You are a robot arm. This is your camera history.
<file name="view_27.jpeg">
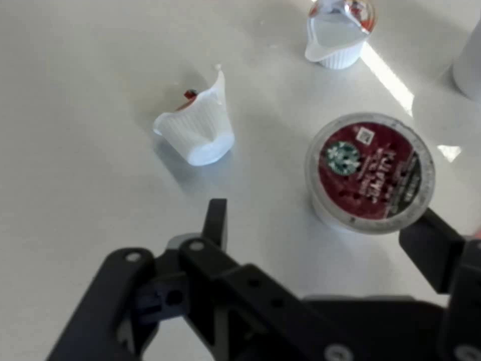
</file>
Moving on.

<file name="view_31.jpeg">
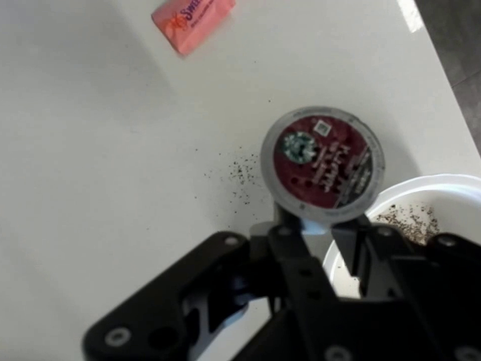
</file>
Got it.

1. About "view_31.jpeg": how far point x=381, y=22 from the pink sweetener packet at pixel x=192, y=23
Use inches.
Around 5.1 inches.
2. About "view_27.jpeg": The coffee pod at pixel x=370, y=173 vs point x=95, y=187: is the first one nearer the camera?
Yes.
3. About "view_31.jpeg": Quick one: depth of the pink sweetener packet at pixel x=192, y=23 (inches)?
Around 9.5 inches.
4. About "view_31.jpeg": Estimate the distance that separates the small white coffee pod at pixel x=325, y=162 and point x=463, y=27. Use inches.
Around 44.4 inches.
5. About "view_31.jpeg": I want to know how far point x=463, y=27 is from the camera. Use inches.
Around 39.8 inches.
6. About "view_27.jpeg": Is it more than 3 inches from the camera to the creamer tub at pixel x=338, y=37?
Yes.
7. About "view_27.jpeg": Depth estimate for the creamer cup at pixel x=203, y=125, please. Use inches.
Around 7.3 inches.
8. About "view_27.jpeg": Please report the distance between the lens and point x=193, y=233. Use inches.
Around 7.3 inches.
